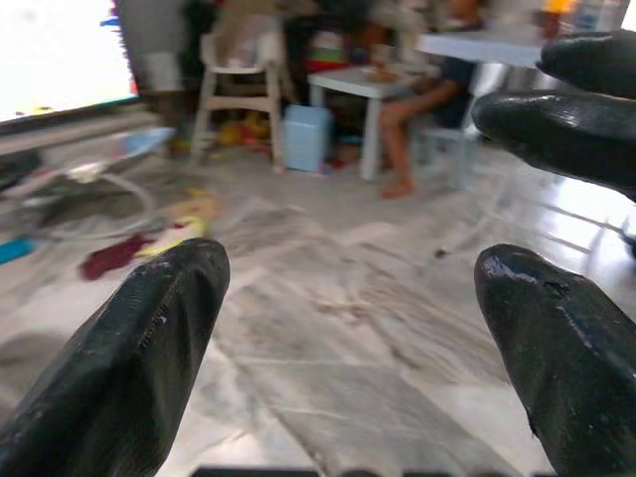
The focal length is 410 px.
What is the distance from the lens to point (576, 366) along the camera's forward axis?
63 millimetres

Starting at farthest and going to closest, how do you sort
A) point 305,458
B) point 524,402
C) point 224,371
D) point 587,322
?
point 224,371 → point 305,458 → point 524,402 → point 587,322

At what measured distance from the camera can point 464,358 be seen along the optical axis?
3.560 ft

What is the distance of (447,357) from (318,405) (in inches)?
14.85

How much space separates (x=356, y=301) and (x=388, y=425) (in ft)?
1.400

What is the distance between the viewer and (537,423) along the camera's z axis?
0.076 m

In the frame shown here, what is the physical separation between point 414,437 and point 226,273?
36.87 inches

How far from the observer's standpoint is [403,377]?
103.5 cm

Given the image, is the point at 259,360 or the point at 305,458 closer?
the point at 305,458

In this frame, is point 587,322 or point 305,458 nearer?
point 587,322

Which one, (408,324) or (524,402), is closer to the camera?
(524,402)

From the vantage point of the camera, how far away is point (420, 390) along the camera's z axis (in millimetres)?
1001

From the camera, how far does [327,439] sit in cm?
89.9

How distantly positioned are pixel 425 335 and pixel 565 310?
1149mm

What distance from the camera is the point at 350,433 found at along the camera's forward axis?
90.9 cm

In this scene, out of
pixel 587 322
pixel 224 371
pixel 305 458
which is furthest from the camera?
pixel 224 371

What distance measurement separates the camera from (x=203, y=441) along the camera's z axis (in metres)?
0.900

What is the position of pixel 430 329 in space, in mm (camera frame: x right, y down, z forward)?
(316, 265, 1178)

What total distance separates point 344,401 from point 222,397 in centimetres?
29.9

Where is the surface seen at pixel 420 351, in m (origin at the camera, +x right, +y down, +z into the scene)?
(0.269, 0.308, 1.105)

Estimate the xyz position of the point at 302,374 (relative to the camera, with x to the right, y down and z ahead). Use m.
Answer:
(-0.052, 0.351, 1.045)

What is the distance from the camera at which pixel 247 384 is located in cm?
102.0

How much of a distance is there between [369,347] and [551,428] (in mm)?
1086
